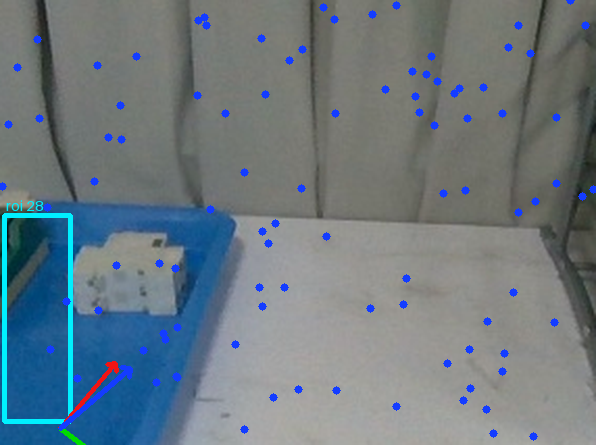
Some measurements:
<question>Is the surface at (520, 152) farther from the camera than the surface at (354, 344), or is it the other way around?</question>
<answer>I'd go with the surface at (520, 152).</answer>
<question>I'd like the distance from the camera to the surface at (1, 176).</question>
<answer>Around 75.4 centimeters.</answer>
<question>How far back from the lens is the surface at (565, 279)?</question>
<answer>Maybe 65.2 centimeters.</answer>
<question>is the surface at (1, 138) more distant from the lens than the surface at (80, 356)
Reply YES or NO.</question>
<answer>YES</answer>
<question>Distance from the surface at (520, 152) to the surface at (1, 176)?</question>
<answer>Around 45.1 centimeters.</answer>
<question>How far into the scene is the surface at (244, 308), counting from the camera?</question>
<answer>About 62.5 centimeters.</answer>
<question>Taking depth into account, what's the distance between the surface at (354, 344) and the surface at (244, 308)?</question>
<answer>Straight line: 9.4 centimeters.</answer>
